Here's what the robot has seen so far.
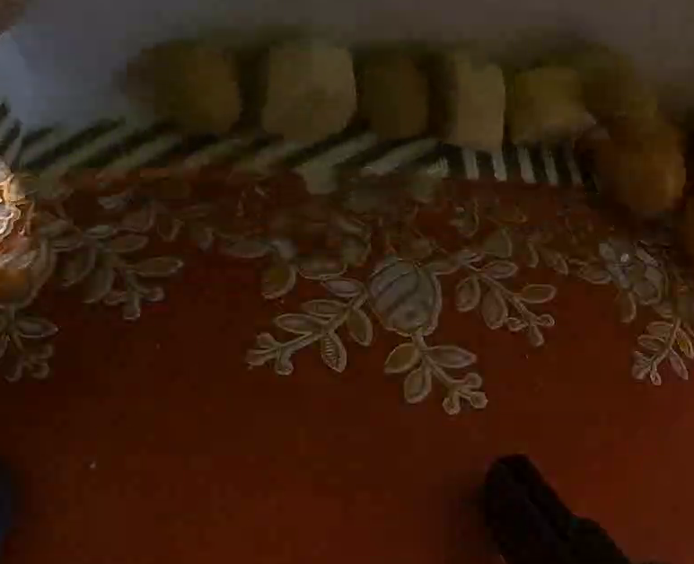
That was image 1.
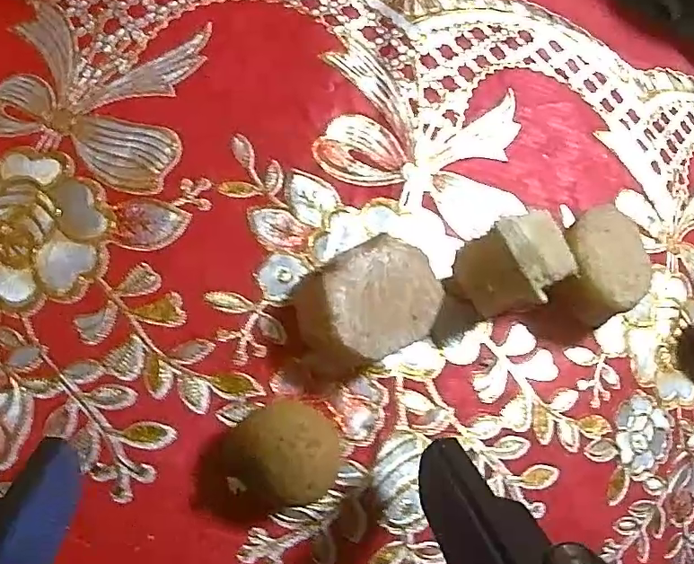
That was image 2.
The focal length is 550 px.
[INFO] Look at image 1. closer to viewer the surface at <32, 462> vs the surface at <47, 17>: The surface at <32, 462>.
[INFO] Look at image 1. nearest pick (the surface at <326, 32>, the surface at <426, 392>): The surface at <426, 392>.
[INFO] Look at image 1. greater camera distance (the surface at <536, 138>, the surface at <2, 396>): The surface at <536, 138>.
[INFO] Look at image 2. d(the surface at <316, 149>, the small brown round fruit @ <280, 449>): 8.7 cm.
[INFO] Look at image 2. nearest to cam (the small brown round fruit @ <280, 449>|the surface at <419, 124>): The small brown round fruit @ <280, 449>.
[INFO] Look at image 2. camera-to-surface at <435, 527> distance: 10.7 cm.
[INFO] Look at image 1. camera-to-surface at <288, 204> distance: 16.1 cm.
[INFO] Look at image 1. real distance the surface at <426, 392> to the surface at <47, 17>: 15.1 cm.
